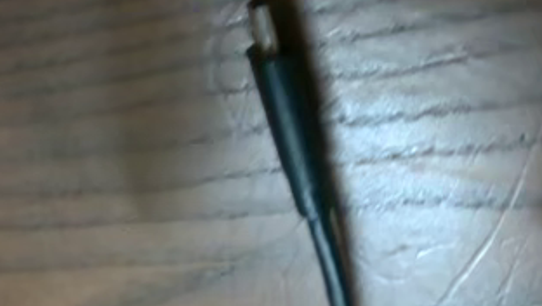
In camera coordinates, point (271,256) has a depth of 4.6 in.
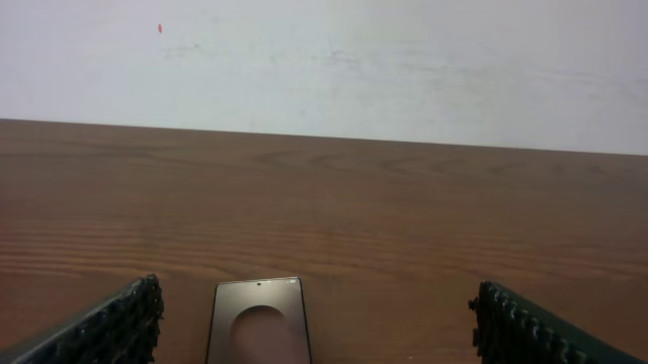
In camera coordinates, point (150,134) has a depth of 21.9 in.
